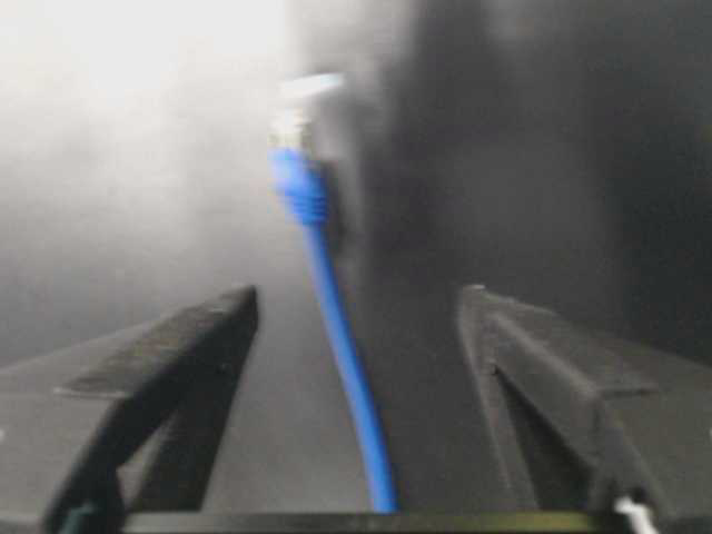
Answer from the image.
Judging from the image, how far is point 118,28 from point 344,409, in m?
0.165m.
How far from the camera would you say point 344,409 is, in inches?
8.7in.
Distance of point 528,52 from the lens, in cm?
23.8cm.
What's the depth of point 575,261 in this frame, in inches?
8.6in.
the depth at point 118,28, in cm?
27.0cm.
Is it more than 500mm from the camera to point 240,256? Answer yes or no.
No.
